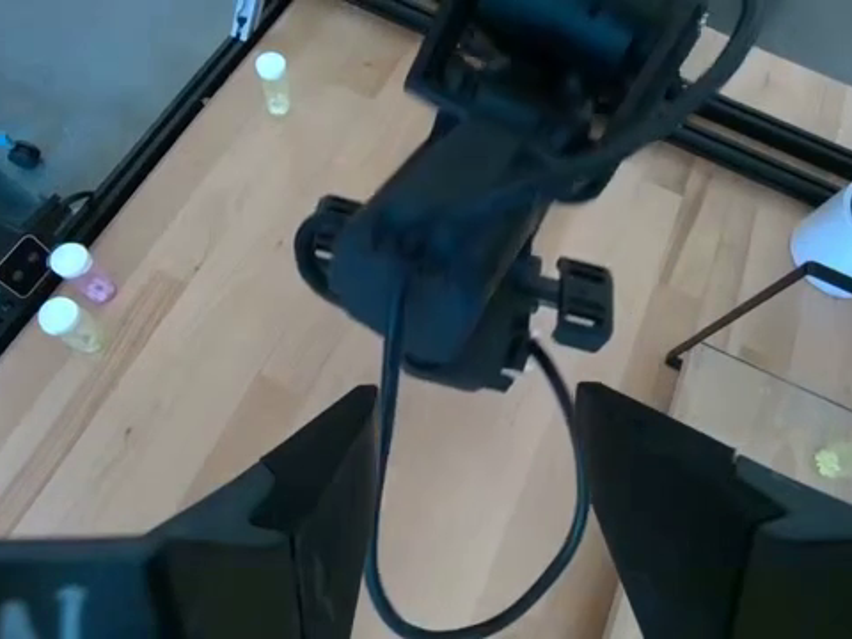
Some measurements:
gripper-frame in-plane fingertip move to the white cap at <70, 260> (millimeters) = 284 left / 58 down
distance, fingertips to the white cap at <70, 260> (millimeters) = 433
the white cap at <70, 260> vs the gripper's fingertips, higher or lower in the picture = higher
